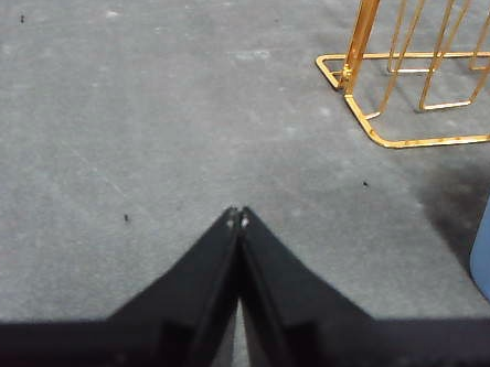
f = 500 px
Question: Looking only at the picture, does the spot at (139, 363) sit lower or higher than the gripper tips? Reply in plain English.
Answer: In the picture, the spot at (139, 363) appears lower than the gripper tips.

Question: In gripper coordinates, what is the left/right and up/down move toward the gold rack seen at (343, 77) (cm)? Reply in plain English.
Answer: Shift 8.4 cm to the right and 3.3 cm down.

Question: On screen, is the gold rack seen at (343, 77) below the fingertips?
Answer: No.

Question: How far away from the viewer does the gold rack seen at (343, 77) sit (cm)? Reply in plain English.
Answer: Roughly 39.7 cm from the viewpoint.

